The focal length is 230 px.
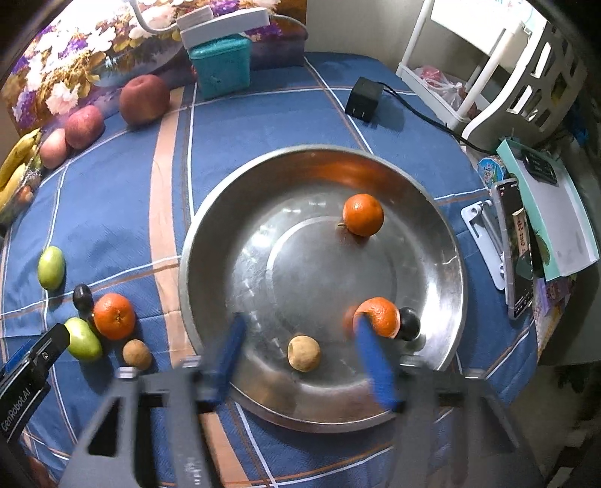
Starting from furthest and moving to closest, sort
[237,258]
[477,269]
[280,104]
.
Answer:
[280,104]
[477,269]
[237,258]

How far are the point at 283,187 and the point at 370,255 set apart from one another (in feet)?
0.327

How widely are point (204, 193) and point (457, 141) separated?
0.386 m

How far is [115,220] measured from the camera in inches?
7.24

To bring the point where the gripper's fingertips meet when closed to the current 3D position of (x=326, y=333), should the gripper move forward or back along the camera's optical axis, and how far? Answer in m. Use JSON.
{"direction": "forward", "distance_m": 0.046}

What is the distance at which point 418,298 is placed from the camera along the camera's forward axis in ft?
0.620

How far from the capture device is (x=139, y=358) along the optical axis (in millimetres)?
137

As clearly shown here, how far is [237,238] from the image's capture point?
0.188 metres

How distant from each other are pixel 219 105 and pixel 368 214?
24.4 centimetres

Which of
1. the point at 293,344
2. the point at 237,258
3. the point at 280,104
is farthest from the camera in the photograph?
the point at 280,104

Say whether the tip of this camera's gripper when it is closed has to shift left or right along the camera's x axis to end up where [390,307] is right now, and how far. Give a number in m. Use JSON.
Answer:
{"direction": "right", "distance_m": 0.064}

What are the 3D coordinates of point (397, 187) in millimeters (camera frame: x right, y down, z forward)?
(93, -68, 200)

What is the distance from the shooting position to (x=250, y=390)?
0.442 feet

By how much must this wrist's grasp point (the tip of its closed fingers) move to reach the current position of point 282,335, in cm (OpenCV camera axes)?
(-1.4, 2.3, 4.3)

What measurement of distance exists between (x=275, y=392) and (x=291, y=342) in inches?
1.58

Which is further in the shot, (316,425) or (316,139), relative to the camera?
(316,139)

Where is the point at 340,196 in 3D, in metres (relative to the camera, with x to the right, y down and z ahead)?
(0.039, -0.059, 0.213)

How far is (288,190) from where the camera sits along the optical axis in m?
0.205

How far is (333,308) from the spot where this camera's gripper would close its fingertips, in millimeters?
60

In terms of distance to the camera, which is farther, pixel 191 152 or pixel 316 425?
pixel 191 152

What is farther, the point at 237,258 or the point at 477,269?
the point at 477,269

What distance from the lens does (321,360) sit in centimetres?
16.8

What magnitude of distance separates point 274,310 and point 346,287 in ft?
0.203

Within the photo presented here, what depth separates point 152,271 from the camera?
17.4 cm

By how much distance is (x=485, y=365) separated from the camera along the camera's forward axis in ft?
0.565

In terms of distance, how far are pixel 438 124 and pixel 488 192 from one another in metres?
0.135

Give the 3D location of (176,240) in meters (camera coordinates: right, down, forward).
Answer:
(-0.110, -0.016, 0.185)
